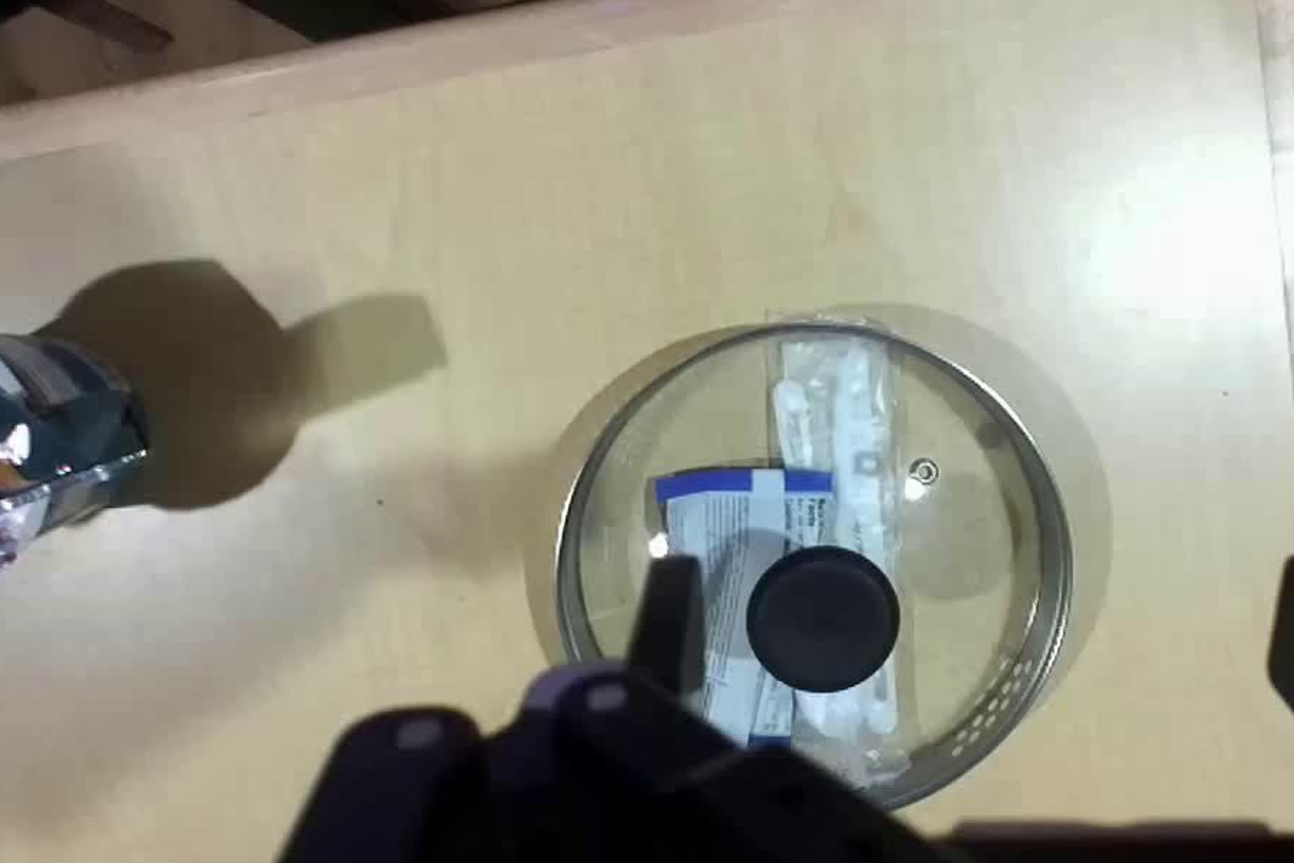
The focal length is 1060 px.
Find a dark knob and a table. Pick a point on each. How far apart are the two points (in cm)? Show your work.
Dark knob: pixel (824, 618), depth ≈ 37.0 cm
Table: pixel (230, 725), depth ≈ 45.8 cm
Offset across the image ≈ 26.1 cm
Depth offset = 45.8 - 37.0 = 8.8 cm
Total distance = sqrt(offset across the image^2 + depth offset^2) = sqrt(26.1^2 + 8.8^2) = 27.5 cm
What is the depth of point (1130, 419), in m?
0.448
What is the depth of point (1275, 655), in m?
0.163
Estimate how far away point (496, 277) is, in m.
0.428
